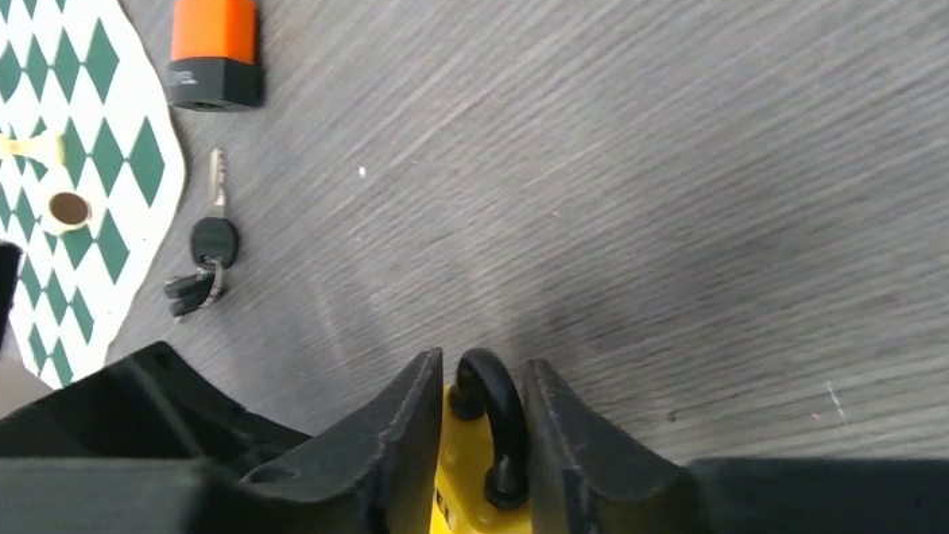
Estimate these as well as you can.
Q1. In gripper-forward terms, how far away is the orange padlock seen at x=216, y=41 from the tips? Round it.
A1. 14 centimetres

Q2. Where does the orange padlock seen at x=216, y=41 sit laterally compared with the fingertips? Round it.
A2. Left by 10 centimetres

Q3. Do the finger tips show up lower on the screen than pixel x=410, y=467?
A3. No

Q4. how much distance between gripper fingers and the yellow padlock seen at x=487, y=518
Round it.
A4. 4 centimetres

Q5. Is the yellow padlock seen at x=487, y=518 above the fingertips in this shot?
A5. No

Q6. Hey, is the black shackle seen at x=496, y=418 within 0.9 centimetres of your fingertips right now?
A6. No

